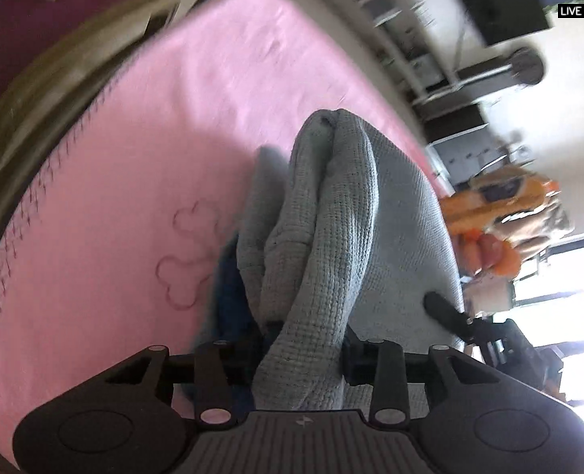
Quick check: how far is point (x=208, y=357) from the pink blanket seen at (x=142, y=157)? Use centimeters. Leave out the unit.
15.4
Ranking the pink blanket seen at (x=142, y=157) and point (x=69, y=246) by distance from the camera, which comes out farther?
pink blanket seen at (x=142, y=157)
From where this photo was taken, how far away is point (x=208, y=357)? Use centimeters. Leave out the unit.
8.7
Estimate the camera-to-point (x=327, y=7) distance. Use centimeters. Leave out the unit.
162.2
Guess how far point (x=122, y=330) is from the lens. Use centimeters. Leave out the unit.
14.5
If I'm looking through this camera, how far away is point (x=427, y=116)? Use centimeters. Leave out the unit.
217.4
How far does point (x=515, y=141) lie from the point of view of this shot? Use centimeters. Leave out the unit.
219.8
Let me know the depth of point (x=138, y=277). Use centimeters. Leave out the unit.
16.2
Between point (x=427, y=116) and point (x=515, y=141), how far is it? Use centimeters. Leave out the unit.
103.2
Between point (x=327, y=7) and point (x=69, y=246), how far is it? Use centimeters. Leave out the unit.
222.8
